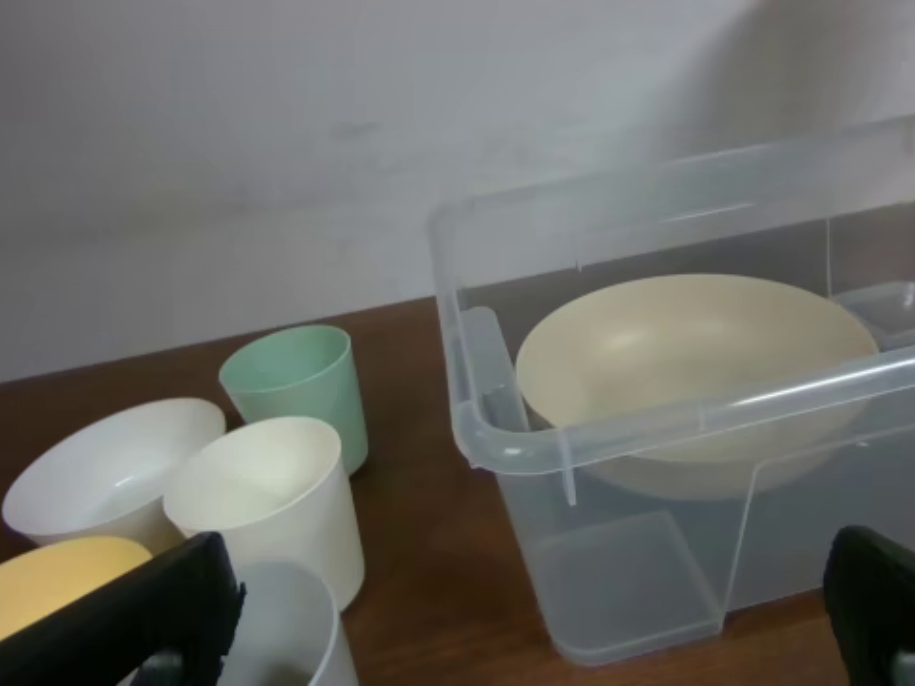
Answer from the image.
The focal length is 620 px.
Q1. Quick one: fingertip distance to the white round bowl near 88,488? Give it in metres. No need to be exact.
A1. 0.42 metres.

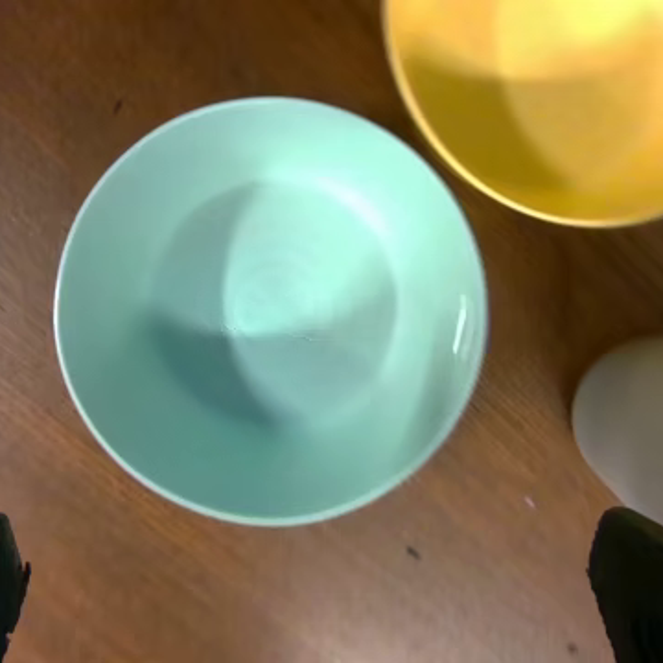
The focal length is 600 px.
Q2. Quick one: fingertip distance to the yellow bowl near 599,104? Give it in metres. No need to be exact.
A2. 0.19 metres.

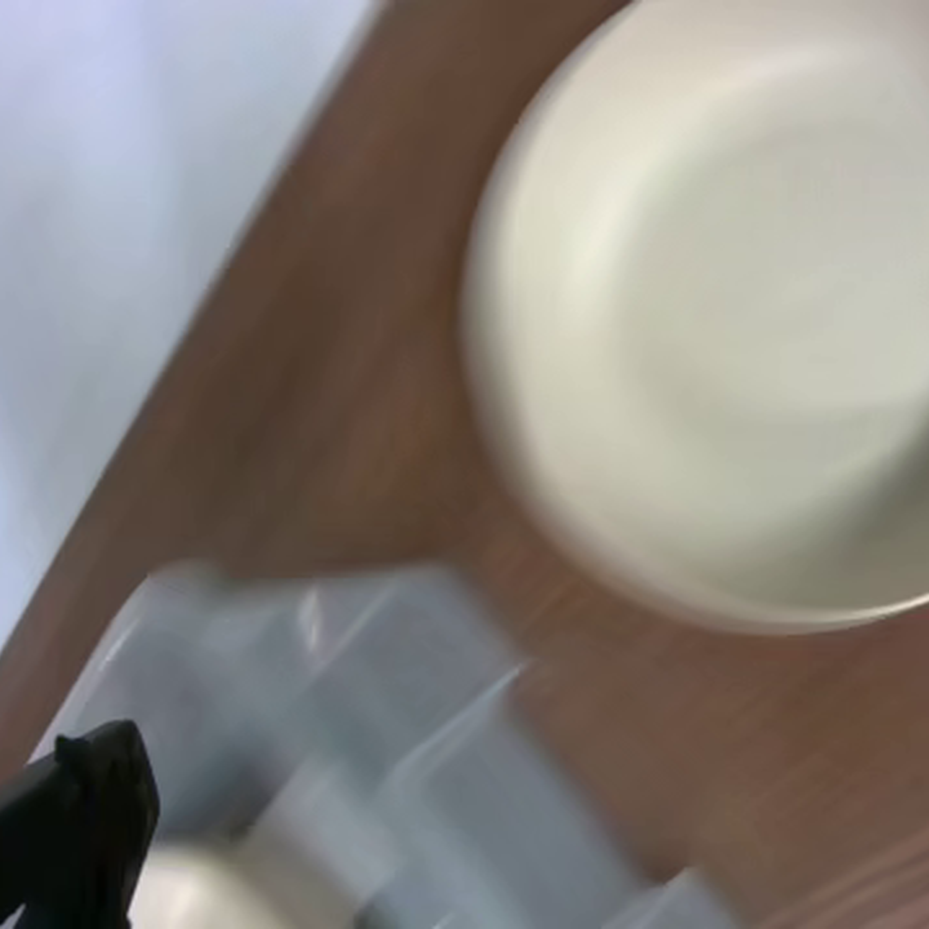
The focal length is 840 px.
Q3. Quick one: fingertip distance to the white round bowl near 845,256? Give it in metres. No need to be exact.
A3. 0.24 metres.

